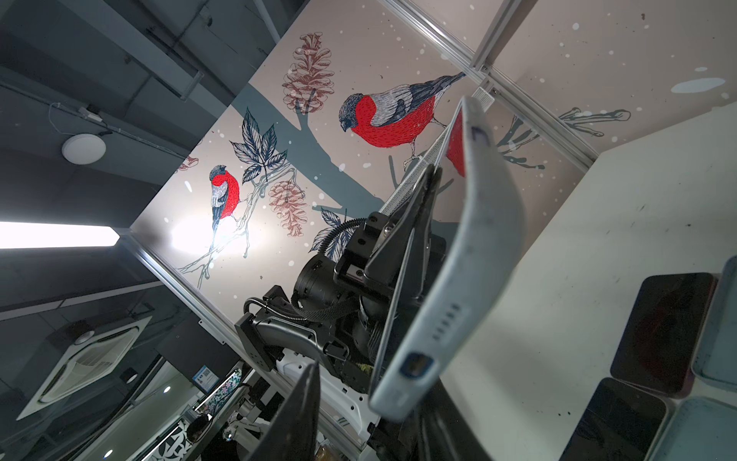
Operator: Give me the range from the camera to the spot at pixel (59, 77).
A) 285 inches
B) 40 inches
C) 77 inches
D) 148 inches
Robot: C) 77 inches
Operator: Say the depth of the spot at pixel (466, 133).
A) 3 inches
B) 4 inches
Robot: A) 3 inches
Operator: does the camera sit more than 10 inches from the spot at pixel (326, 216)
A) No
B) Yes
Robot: B) Yes
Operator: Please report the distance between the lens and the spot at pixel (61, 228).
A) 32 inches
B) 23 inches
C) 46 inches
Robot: B) 23 inches
